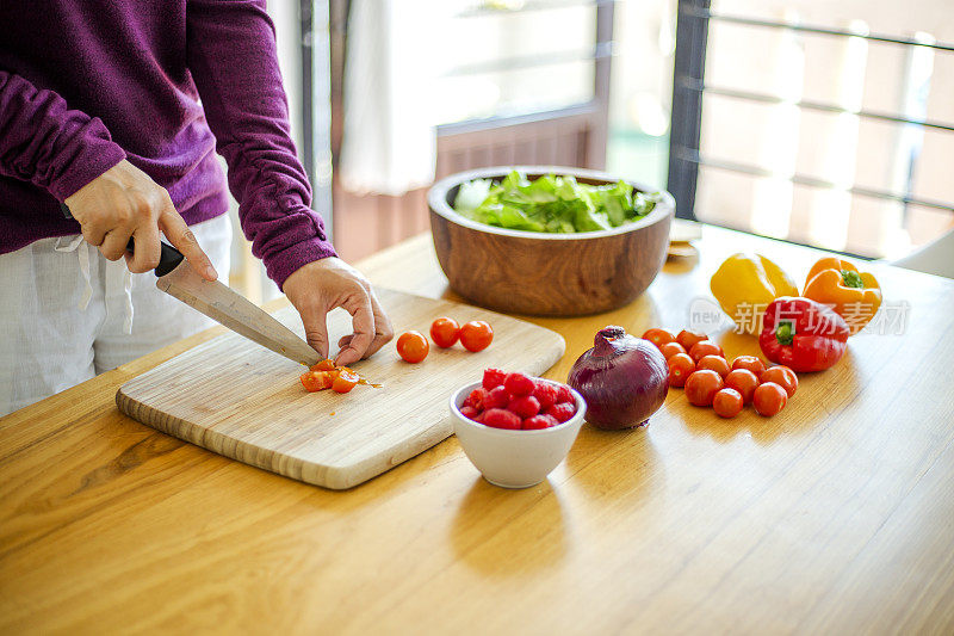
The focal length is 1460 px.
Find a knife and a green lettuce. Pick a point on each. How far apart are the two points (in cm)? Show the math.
Knife: pixel (224, 306), depth: about 139.7 cm
Green lettuce: pixel (552, 204), depth: about 164.7 cm
Difference in the image plane: about 34.7 cm
Depth difference = 164.7 - 139.7 = 25.0 cm
Distance = sqrt(difference in the image plane^2 + depth difference^2) = sqrt(34.7^2 + 25.0^2) = 42.8 cm
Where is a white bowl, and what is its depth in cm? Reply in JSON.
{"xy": [514, 445], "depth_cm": 123.0}
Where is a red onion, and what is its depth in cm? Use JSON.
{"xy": [620, 380], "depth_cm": 133.1}
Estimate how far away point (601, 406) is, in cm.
134.1
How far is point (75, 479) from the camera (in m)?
1.288
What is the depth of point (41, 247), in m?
1.485
